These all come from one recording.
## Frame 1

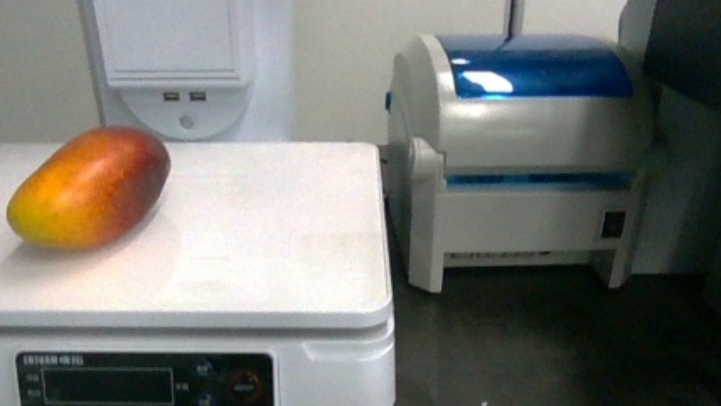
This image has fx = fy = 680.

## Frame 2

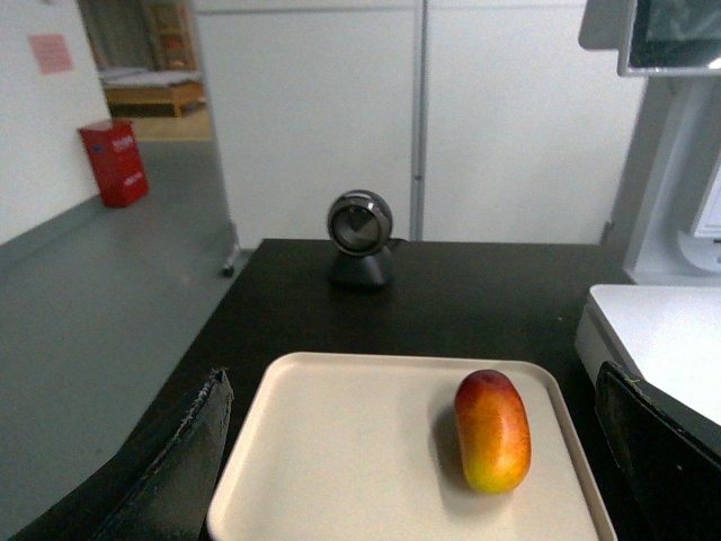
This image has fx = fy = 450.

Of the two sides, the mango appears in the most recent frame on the right.
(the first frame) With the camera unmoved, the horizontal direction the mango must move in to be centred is right.
